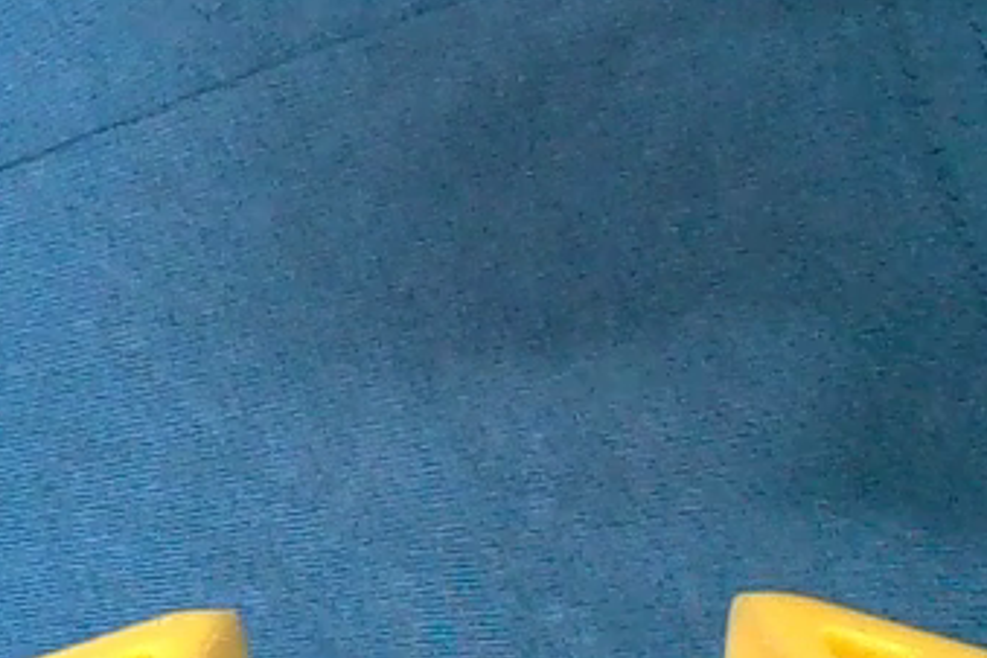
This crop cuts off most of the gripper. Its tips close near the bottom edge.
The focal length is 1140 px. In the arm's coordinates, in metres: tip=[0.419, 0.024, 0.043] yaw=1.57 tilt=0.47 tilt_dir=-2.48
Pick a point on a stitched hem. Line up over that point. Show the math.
Stitched hem: at (936, 80)
Spot straight below the gripper: (559, 546)
Error right in the picture ≈ 0.036 m
Error up in the picture ≈ 0.047 m
Picture right, in the arm's axes = (cos(yaw), sin(yaw)) = (cos(1.57), sin(1.57)) = (0.001, 1.000)
Picture up, in the arm's axes = (-sin(yaw), cos(yaw)) = (-1.000, 0.001)
Move = error right × picture right + error up × picture up = 0.036 × (0.001, 1.000) + 0.047 × (-1.000, 0.001) = (-0.047, 0.036) m
Target = tip + move = (0.419, 0.024) + (-0.047, 0.036) = (0.372, 0.060) m
Distance to move = √((-0.047)² + 0.036²) = 0.059 m
Lined up before moving (within 0.02 m)? 0.059 ≥ 0.02, so no
